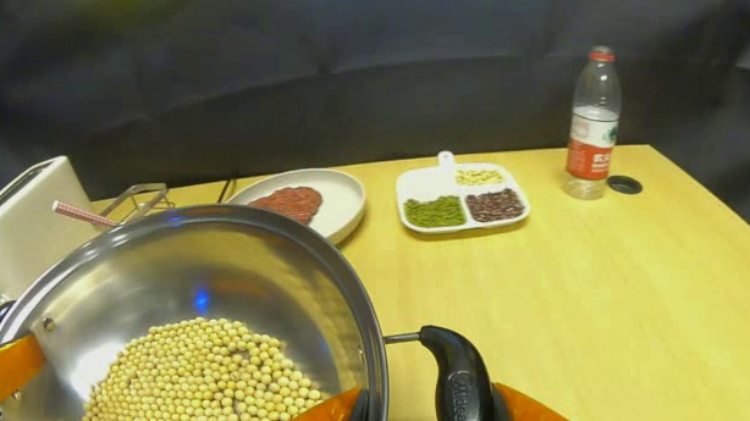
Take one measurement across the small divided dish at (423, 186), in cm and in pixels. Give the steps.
Physical size ≈ 16.5 cm
Edge pixels: (396, 197), (517, 184)
Apparent size = √((517 - 396)² + (197 - 184)²) = 122 px
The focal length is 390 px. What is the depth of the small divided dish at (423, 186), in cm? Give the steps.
Depth = focal length × physical size / apparent size = 390 × 16.5 / 122 = 52.7 cm
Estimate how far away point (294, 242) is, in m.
0.215
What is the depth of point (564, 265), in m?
0.393
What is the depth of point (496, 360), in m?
0.303
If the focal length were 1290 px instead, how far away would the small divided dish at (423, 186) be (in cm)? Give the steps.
Depth = focal length × physical size / apparent size = 1290 × 16.5 / 122 = 174.5 cm
